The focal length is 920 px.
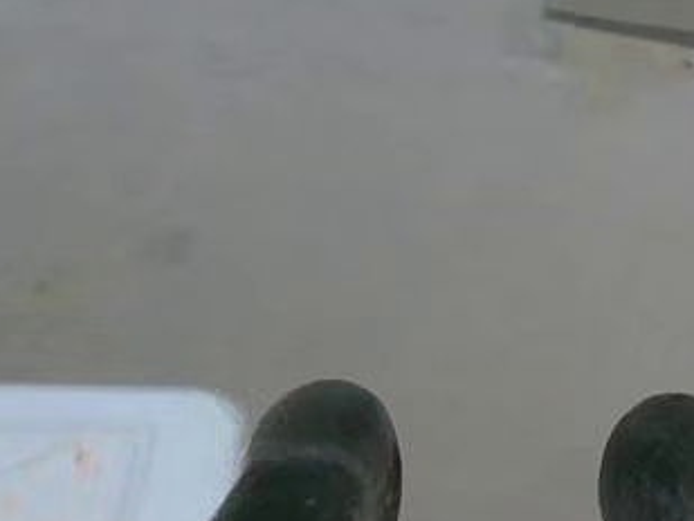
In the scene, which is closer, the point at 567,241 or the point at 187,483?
the point at 187,483

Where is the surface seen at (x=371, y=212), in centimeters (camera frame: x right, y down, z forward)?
(1.7, -3.0, 56.9)

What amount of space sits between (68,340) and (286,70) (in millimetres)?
219

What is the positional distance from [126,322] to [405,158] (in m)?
0.203

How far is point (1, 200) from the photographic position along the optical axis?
553mm

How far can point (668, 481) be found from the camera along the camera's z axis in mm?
82

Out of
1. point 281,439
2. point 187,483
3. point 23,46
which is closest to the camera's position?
point 281,439

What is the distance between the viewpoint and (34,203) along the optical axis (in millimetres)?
555

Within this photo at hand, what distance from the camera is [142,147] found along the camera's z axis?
1.789 ft

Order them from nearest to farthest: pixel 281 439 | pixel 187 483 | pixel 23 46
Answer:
1. pixel 281 439
2. pixel 187 483
3. pixel 23 46

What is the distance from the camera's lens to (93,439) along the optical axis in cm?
31.4

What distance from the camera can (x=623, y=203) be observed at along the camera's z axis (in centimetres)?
57.4

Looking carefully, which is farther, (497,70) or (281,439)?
(497,70)

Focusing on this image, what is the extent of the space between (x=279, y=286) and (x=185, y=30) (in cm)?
16.1

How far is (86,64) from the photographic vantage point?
20.72 inches

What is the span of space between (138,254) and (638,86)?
0.320 metres

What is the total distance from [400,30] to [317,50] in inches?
1.90

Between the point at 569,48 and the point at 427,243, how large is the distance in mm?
145

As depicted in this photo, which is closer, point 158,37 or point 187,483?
point 187,483

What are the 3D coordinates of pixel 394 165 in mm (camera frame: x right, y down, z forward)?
(30, -57, 558)

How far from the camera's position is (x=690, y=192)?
1.882 ft

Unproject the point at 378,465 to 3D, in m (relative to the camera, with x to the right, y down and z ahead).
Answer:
(0.003, 0.019, 0.085)

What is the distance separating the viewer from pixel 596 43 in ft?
1.751
